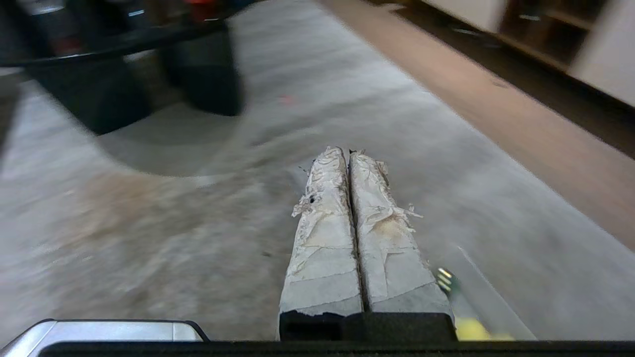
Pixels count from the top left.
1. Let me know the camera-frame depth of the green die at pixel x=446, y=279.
72.8 cm
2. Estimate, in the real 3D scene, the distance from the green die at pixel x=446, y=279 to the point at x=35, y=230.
110.3 cm
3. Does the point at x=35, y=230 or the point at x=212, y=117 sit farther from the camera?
the point at x=212, y=117
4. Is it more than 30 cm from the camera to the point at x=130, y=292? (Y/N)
Y
